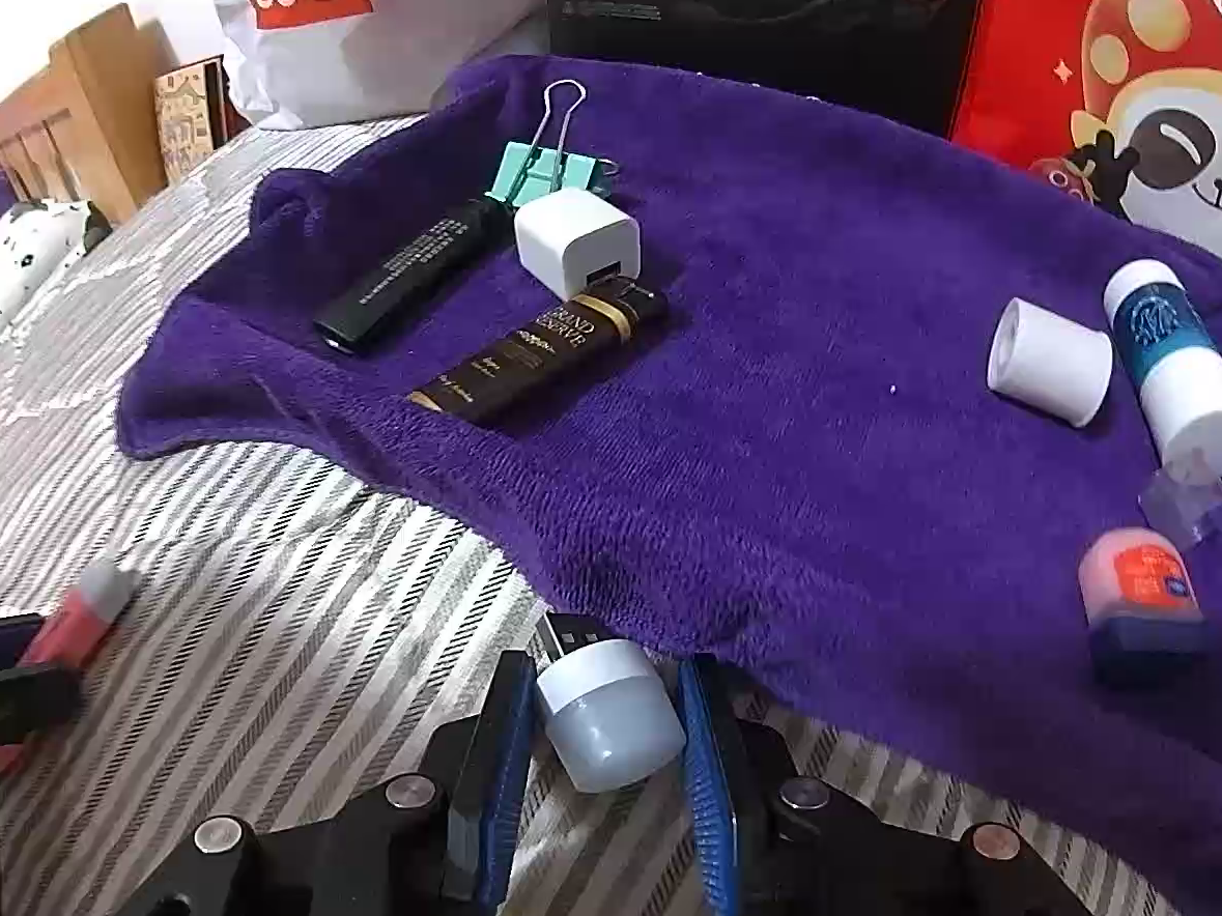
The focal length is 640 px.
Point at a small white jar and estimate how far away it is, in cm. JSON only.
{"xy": [611, 712], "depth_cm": 10.4}
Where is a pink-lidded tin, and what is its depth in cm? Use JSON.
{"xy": [1140, 588], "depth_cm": 10.5}
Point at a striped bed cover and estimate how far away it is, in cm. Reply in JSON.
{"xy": [305, 625], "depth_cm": 13.8}
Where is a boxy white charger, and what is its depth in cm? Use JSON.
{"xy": [578, 240], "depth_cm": 16.6}
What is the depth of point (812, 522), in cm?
14.1
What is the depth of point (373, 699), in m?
0.129
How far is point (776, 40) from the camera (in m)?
0.225
